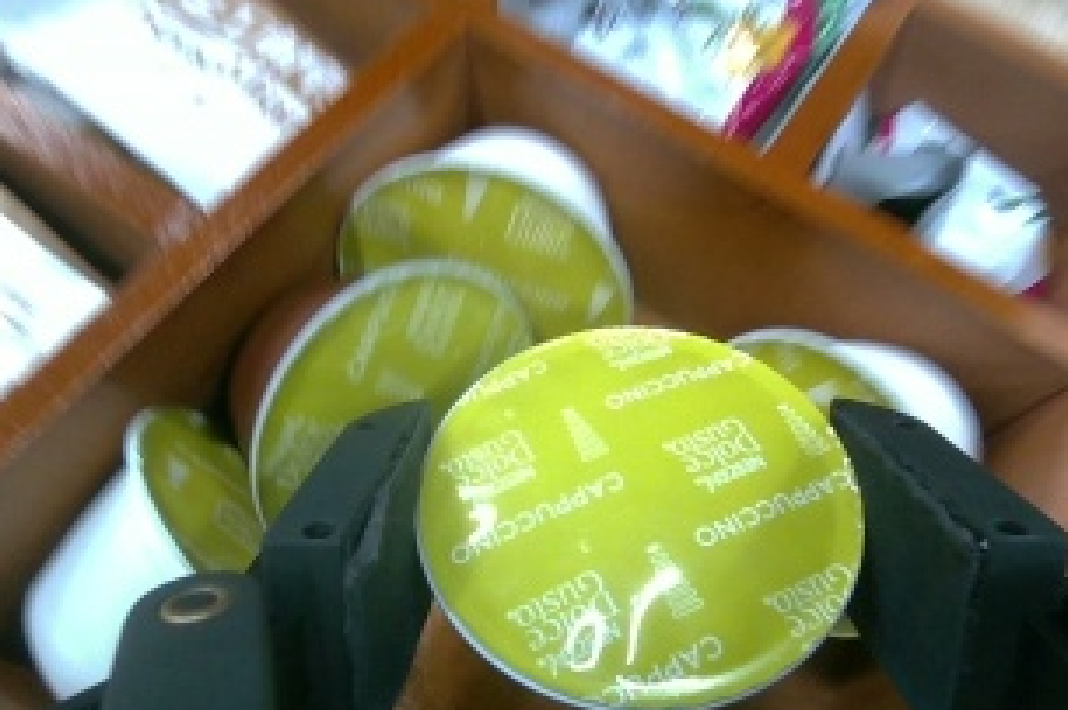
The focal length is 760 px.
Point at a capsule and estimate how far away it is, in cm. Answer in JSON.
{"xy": [845, 379], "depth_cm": 11.5}
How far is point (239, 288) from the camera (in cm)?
11.5
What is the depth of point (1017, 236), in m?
0.148
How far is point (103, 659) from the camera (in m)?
0.094
